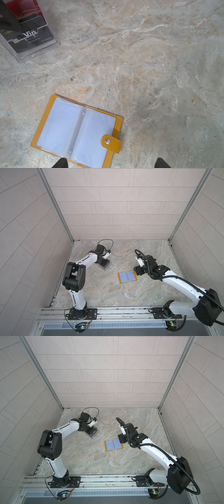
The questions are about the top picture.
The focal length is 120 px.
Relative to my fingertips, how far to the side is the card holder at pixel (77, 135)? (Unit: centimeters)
left 5.9 cm
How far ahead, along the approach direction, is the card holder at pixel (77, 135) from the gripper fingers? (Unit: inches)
roughly 4.5 in
